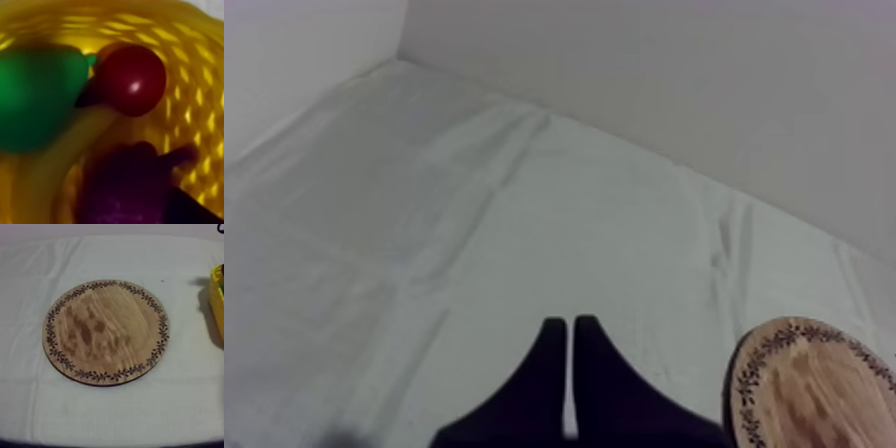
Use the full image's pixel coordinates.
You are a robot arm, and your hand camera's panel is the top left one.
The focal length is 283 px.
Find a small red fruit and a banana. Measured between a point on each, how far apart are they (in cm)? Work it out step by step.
Small red fruit: at (134, 78), depth ≈ 17.0 cm
Banana: at (57, 163), depth ≈ 19.0 cm
Offset across the image ≈ 7.3 cm
Depth offset = 19.0 - 17.0 = 2.0 cm
Total distance = √(offset across the image² + depth offset²) = √(7.3² + 2.0²) = 7.6 cm
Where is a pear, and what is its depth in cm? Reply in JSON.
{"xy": [22, 94], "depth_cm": 14.4}
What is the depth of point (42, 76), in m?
0.148
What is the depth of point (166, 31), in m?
0.146
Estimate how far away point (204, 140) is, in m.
0.180
